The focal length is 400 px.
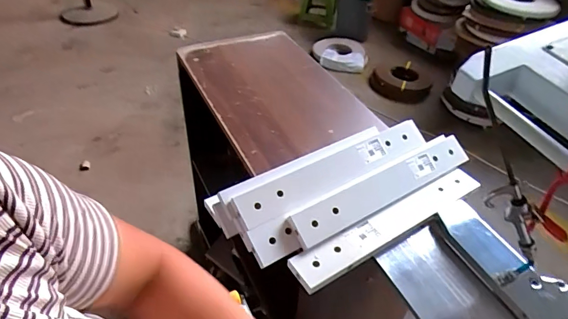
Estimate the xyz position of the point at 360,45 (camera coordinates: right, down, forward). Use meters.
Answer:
(0.528, -0.786, 2.737)

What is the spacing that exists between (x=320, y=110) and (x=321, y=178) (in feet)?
1.463

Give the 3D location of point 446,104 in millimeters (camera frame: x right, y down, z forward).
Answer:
(998, -341, 2435)

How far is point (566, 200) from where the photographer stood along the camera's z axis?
5.999 ft

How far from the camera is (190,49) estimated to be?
116.8cm

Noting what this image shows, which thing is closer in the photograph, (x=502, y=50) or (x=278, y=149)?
(x=502, y=50)

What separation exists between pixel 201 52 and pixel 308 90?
359 mm

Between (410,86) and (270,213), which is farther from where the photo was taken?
(410,86)

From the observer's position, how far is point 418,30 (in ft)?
8.737

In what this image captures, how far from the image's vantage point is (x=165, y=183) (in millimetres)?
2064

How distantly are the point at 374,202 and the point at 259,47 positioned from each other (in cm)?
69.1

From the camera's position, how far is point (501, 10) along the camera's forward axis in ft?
6.018

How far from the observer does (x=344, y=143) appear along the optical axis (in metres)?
0.759

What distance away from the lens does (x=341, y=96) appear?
1.058m

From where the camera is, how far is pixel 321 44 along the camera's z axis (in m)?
2.739

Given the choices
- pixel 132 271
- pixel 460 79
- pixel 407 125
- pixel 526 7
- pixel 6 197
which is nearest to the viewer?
pixel 6 197

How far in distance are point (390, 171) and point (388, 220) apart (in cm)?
10.0

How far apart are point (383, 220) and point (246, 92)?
49.9 cm

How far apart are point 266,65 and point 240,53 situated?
88 millimetres

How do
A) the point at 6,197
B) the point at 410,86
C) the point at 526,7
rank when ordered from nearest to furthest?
the point at 6,197 < the point at 526,7 < the point at 410,86

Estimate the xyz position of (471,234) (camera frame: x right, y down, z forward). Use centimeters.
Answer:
(32.1, 13.0, 68.1)

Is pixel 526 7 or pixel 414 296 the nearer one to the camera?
pixel 414 296

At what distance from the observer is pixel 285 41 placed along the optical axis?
1.209 m
